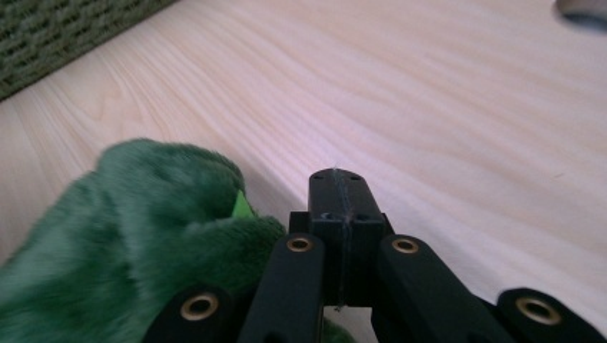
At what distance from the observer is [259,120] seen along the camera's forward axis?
0.652 feet

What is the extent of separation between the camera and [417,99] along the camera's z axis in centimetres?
18.5

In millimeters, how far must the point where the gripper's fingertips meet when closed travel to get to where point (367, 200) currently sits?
29

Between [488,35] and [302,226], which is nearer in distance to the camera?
[302,226]

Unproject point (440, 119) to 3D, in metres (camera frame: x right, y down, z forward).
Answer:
(0.077, -0.029, 0.175)

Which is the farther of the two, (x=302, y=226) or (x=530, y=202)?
(x=530, y=202)

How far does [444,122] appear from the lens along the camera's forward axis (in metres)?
0.174

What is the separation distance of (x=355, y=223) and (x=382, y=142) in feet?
0.357

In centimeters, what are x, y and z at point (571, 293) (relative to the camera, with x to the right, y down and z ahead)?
(10.7, 4.9, 12.3)

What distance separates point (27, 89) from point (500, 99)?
361 mm

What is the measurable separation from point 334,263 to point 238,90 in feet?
0.554

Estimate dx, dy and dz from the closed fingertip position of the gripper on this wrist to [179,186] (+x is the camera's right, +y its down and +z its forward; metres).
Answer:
(-0.054, -0.001, 0.002)

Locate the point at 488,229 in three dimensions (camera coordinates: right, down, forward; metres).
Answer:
(0.085, 0.027, 0.141)

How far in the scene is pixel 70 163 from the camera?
21.2 cm

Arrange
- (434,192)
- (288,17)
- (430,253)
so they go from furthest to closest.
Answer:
(288,17) > (434,192) > (430,253)

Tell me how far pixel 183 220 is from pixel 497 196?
139 mm

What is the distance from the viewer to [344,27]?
22.9 centimetres

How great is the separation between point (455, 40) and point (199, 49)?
0.189 m

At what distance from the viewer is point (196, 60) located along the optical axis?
0.795ft

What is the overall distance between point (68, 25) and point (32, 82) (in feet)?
0.195

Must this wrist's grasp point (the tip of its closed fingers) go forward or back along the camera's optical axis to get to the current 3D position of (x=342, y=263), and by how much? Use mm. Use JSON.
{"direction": "back", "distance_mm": 35}

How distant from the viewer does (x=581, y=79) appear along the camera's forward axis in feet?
0.563

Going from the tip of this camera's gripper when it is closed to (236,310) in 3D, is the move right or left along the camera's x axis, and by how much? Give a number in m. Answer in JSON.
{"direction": "left", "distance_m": 0.021}

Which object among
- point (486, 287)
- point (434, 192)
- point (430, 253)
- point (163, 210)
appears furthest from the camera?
point (434, 192)

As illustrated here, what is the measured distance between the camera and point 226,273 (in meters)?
0.089

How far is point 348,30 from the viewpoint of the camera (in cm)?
22.7
